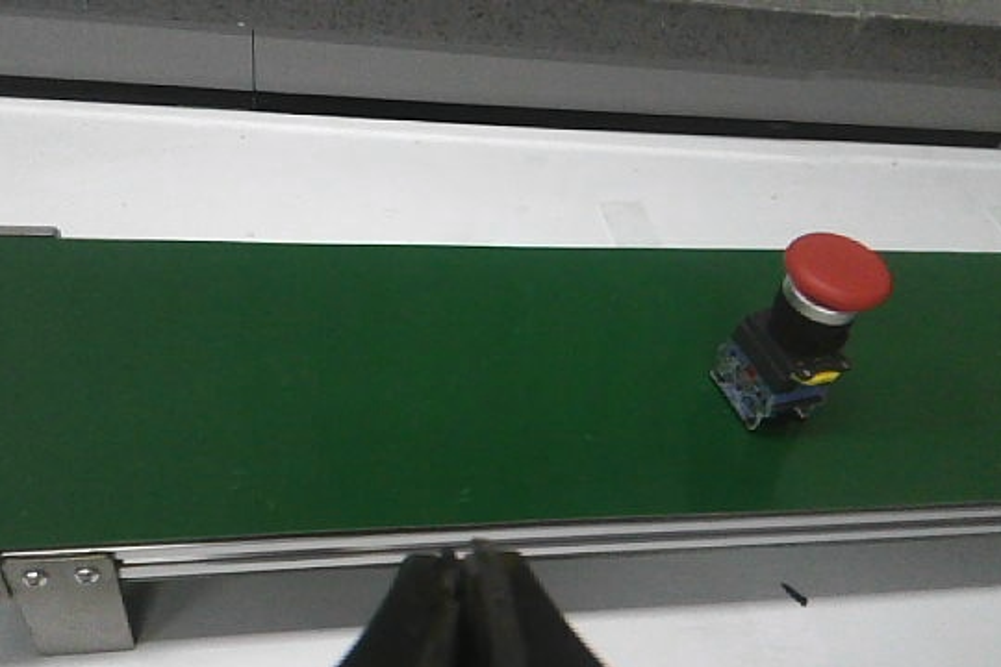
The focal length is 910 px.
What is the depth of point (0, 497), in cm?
30.0
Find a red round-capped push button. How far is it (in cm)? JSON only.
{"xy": [836, 273], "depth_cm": 31.7}
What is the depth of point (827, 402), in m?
0.384
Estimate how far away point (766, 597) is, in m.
0.401
